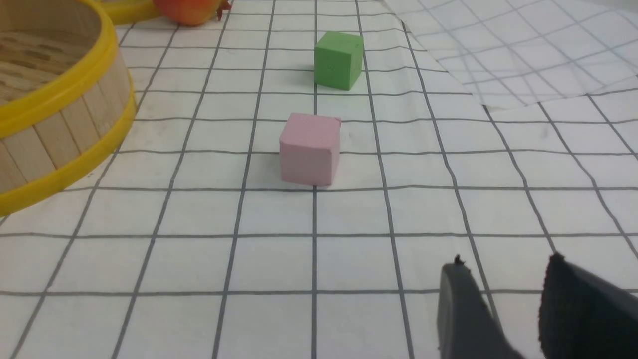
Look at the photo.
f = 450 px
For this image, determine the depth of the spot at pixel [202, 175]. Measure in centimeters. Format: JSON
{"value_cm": 30.9}
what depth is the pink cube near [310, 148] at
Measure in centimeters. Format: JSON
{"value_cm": 28.2}
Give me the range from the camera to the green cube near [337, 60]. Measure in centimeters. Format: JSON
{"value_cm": 37.3}
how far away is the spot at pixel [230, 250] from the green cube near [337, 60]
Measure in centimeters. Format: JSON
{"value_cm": 19.0}
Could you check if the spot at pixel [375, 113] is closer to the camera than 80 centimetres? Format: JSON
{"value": true}
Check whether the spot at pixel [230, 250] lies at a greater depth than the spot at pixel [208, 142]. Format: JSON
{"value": false}
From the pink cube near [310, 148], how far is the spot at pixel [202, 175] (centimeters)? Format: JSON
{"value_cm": 8.1}
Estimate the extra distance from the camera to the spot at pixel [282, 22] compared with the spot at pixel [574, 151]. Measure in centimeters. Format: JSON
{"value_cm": 15.6}
